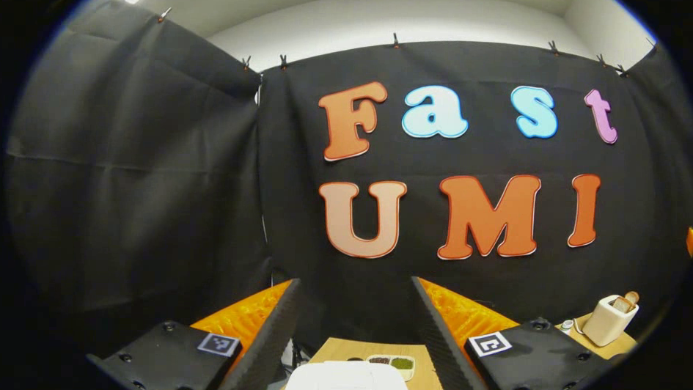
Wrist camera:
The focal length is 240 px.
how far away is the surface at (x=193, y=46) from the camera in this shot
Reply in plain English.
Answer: The surface at (x=193, y=46) is at a depth of 0.571 metres.
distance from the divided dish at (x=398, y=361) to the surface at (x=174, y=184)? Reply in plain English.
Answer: The straight-line distance between the divided dish at (x=398, y=361) and the surface at (x=174, y=184) is 0.952 metres.
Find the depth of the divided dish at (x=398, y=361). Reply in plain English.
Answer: From the viewpoint of this photo, the divided dish at (x=398, y=361) is 0.577 metres away.
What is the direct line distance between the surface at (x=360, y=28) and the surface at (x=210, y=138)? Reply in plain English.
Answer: The surface at (x=210, y=138) lies at a distance from the surface at (x=360, y=28) of about 1.089 metres.
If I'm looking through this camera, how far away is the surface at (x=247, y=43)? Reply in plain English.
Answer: The surface at (x=247, y=43) lies at roughly 1.230 metres from the camera.
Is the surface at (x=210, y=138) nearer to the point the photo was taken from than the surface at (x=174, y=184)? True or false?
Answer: False
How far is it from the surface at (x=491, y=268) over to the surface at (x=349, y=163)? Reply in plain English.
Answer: The real-world distance between the surface at (x=491, y=268) and the surface at (x=349, y=163) is approximately 0.684 metres.
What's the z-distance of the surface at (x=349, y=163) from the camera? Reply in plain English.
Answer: The range from the camera to the surface at (x=349, y=163) is 0.872 metres.
